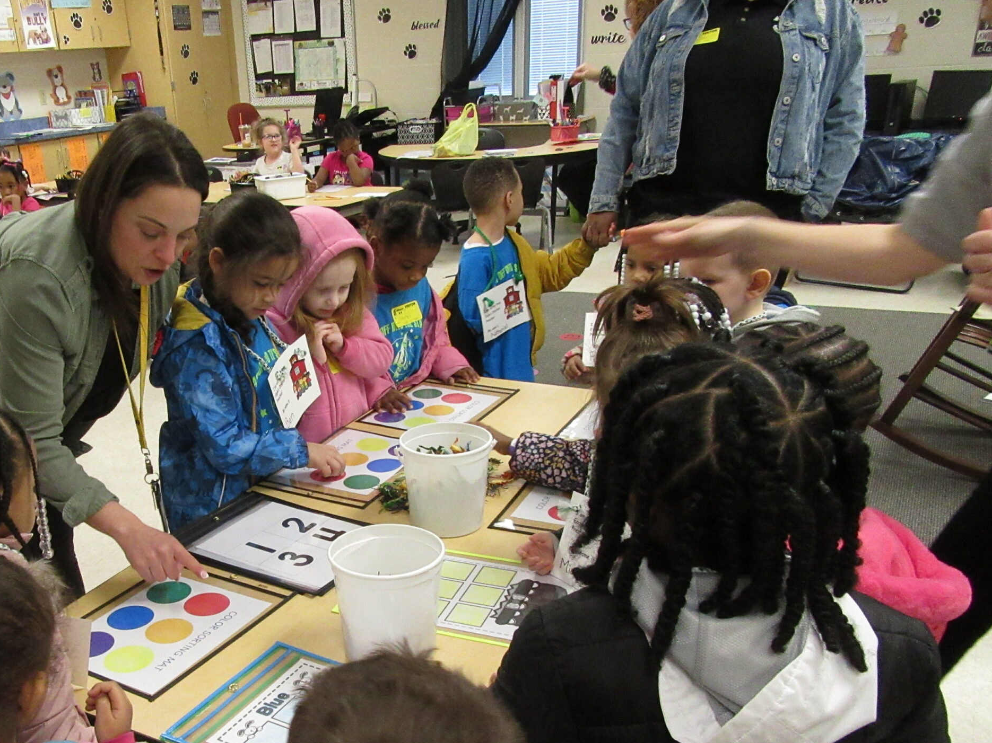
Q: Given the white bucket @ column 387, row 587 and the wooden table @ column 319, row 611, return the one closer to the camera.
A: The white bucket.
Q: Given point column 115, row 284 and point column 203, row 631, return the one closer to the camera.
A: Point column 203, row 631.
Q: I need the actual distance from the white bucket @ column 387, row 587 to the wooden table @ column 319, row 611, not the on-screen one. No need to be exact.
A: ~0.3 meters.
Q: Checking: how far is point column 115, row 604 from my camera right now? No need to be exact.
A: ~1.8 meters.
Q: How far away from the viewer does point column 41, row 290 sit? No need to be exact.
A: ~1.9 meters.
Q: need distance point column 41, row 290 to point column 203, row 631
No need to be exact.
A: ~0.7 meters.
